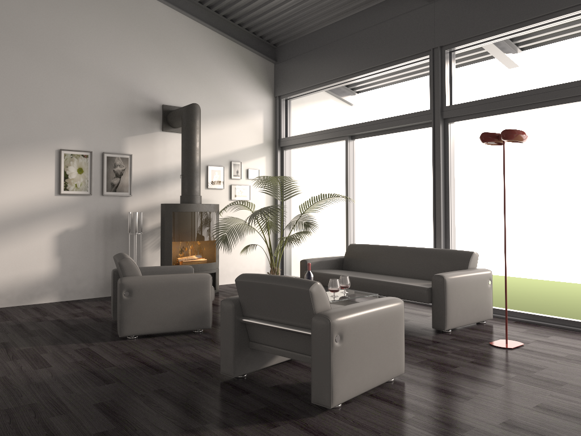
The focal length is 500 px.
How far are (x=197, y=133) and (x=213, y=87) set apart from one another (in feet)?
4.10

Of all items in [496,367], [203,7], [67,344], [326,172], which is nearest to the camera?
[496,367]

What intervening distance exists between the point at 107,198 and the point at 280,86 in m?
3.37

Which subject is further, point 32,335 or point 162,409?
point 32,335

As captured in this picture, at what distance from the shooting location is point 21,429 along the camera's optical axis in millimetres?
2582

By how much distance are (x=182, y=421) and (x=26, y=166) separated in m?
4.64

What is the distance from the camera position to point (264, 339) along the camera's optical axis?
3.28 meters

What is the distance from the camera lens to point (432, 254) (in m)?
5.49

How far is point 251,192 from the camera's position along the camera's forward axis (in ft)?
26.8

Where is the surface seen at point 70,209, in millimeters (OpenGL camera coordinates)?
(-2818, -137, -6444)

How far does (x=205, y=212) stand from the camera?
6.84 metres

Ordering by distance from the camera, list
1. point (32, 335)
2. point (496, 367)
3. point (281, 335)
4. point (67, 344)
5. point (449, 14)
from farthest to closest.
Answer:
point (449, 14), point (32, 335), point (67, 344), point (496, 367), point (281, 335)

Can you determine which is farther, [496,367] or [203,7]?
[203,7]

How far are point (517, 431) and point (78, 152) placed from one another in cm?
583

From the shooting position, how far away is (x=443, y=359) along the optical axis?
3.80 meters

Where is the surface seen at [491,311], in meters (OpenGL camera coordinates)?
(2.02, -1.14, -5.05)

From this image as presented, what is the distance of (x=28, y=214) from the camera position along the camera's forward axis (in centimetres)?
614

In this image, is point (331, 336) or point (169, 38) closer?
point (331, 336)

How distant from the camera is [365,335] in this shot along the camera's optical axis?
3003 millimetres

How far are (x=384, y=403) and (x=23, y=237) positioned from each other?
4996 millimetres

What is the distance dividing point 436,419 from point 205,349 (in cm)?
204

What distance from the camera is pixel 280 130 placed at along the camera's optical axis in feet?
27.6

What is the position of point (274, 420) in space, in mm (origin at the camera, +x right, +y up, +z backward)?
(-86, -1185, -2688)
